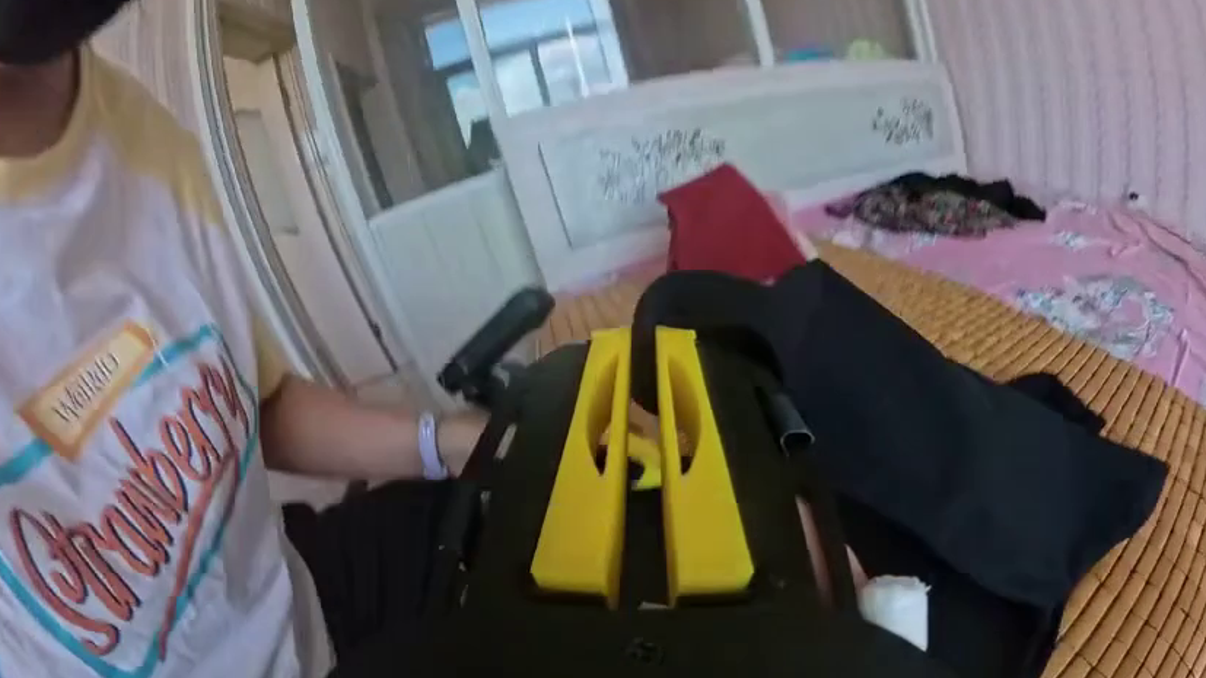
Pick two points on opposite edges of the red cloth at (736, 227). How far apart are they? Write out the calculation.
Real size ~ 21.5 cm
Edges: (668, 259), (773, 210)
Size in pixels = sqrt((773 - 668)**2 + (259 - 210)**2) = 116 px
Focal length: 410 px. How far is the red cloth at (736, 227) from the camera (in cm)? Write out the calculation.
Distance = focal length * real size / size in pixels = 410 * 21.5 / 116 = 76.0 cm
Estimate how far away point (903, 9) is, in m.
1.161
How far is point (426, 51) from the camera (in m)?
0.912
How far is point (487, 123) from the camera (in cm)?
104.2
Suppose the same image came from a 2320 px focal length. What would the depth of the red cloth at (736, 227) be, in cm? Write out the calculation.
Distance = focal length * real size / size in pixels = 2320 * 21.5 / 116 = 430.0 cm
